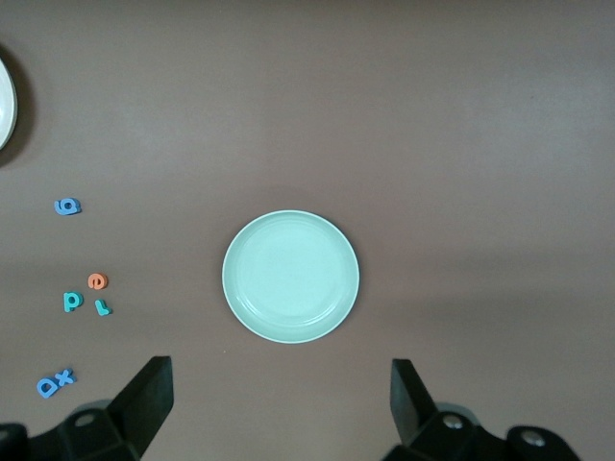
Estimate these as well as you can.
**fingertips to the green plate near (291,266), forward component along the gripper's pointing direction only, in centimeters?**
approx. 39 centimeters

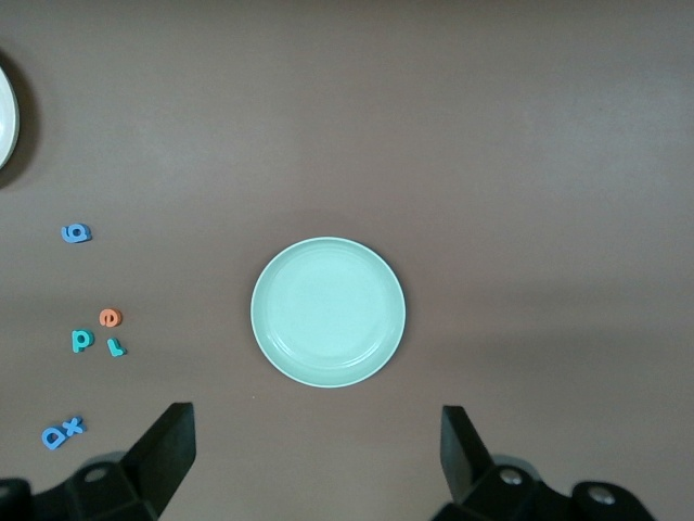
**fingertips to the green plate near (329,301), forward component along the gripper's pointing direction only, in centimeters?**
approx. 39 centimeters

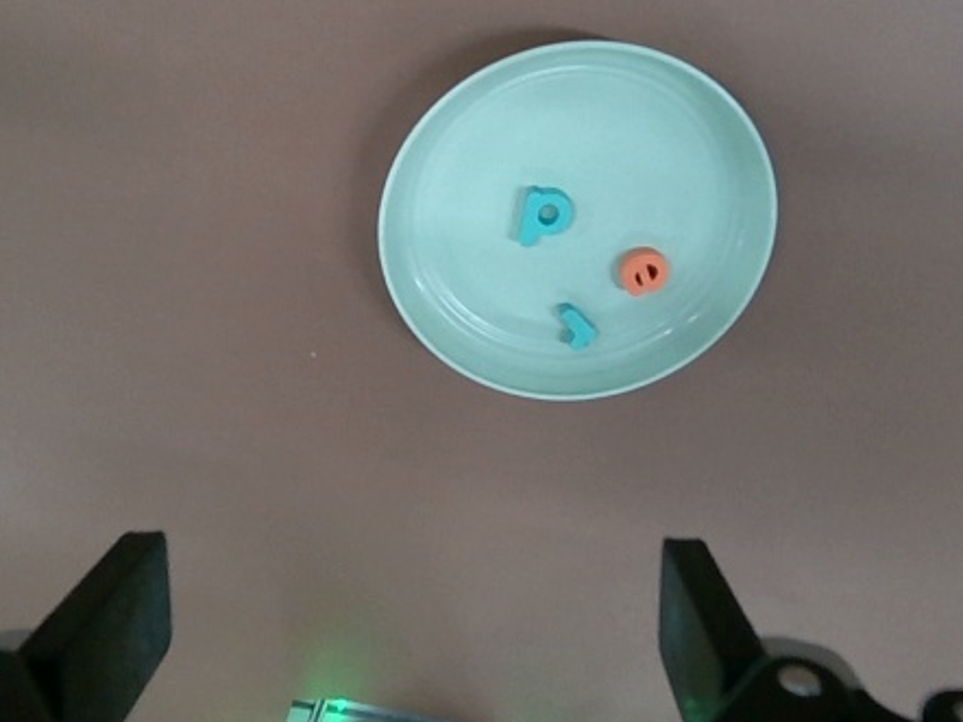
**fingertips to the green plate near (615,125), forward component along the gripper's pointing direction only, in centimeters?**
approx. 26 centimeters

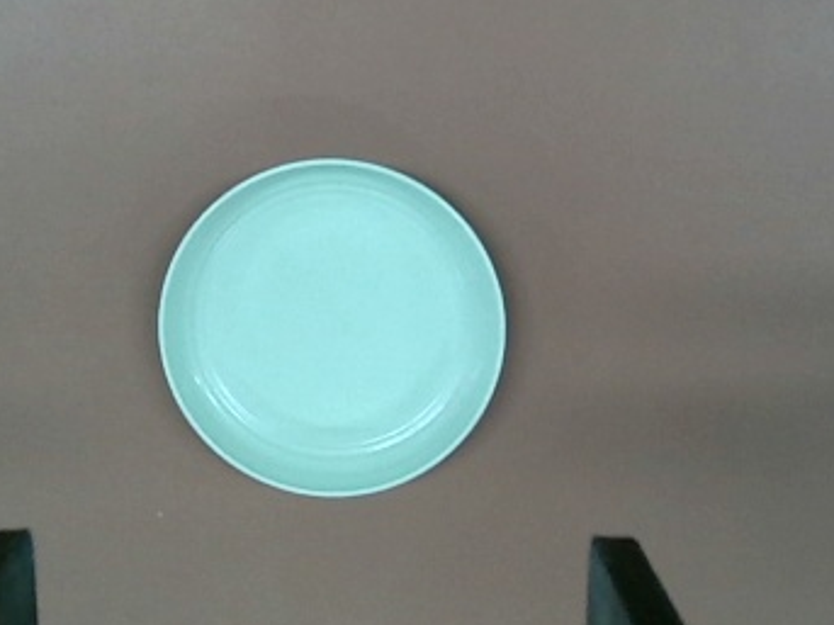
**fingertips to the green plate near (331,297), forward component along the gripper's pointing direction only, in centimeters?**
approx. 39 centimeters

